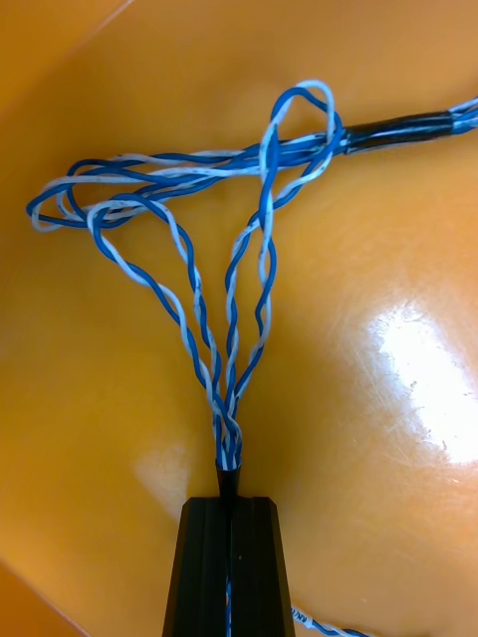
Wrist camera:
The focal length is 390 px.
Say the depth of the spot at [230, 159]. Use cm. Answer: 7.4 cm
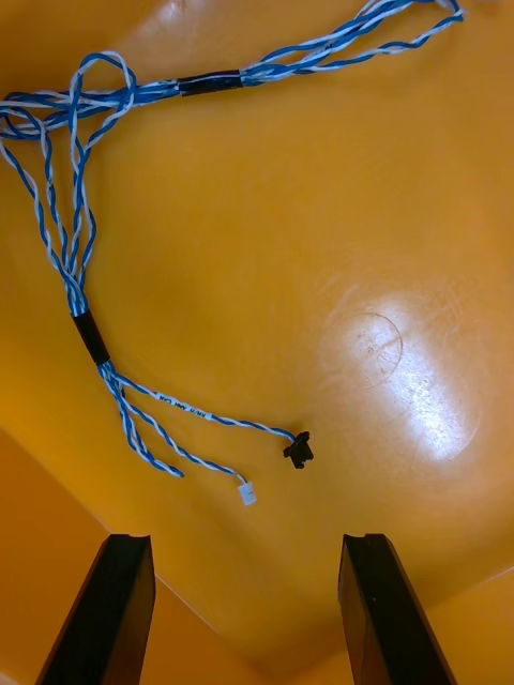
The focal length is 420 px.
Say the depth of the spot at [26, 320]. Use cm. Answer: 14.9 cm
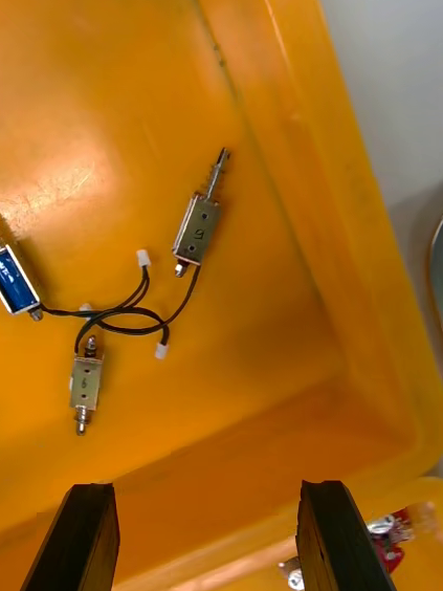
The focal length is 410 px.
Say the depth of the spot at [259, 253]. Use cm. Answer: 21.1 cm
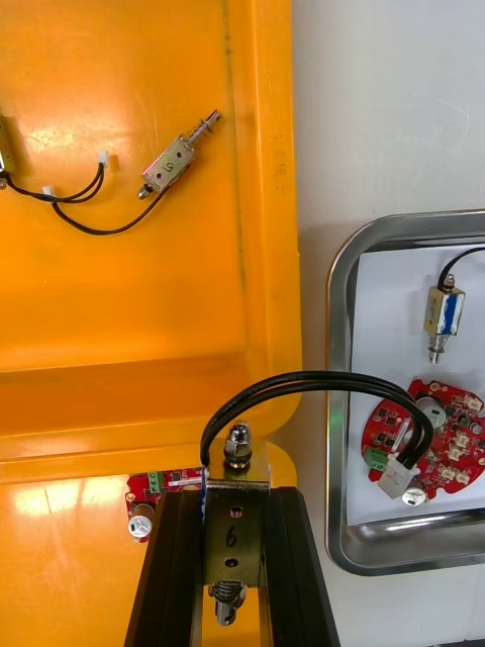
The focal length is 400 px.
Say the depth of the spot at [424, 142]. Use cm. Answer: 23.1 cm
